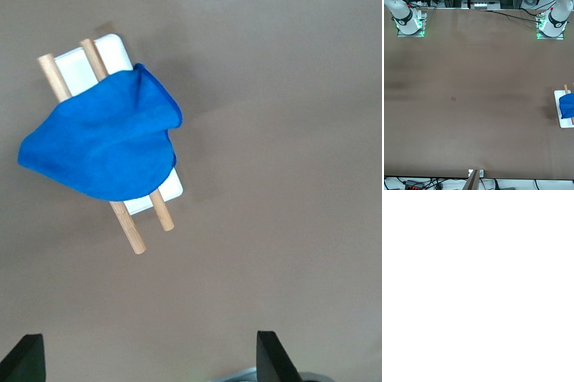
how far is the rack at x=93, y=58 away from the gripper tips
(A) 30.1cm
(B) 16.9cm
(A) 30.1cm
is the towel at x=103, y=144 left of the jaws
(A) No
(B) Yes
(B) Yes
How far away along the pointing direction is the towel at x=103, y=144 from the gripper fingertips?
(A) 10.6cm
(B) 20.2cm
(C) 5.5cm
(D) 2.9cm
(B) 20.2cm
